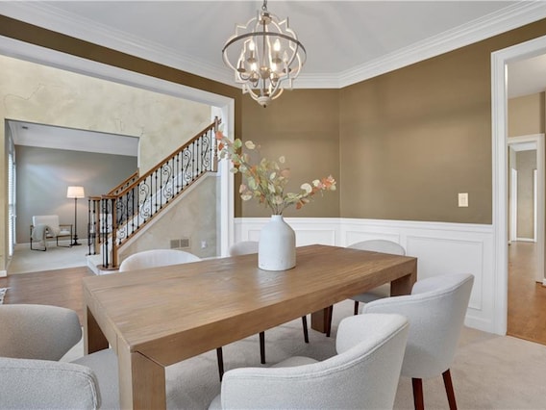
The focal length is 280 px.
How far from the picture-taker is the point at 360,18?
2611 millimetres

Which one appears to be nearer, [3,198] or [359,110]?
[359,110]

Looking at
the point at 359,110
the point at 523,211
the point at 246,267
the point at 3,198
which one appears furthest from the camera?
the point at 523,211

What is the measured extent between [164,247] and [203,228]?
0.74 meters

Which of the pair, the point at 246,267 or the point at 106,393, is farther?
the point at 246,267

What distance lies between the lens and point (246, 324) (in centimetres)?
101

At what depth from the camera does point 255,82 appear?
196 centimetres

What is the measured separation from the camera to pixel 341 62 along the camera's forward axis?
346 cm

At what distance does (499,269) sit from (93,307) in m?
3.14

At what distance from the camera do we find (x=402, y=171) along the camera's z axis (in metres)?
3.27

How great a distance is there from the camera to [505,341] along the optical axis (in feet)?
8.02

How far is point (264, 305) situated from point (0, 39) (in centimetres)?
302

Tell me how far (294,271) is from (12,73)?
21.1 ft

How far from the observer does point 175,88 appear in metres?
3.29

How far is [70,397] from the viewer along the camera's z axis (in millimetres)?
785

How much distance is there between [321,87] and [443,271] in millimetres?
2693

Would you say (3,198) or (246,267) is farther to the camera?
(3,198)

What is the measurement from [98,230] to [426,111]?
5.57 m

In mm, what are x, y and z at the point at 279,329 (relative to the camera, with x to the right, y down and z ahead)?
(61, 1172, 2679)

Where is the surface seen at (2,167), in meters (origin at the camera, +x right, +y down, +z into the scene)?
(-4.54, -0.62, 4.83)

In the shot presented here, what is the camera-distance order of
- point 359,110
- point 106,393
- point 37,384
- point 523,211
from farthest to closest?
point 523,211, point 359,110, point 106,393, point 37,384

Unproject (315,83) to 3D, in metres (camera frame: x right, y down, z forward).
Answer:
(0.58, -1.64, 3.83)

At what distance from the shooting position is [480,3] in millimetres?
2399
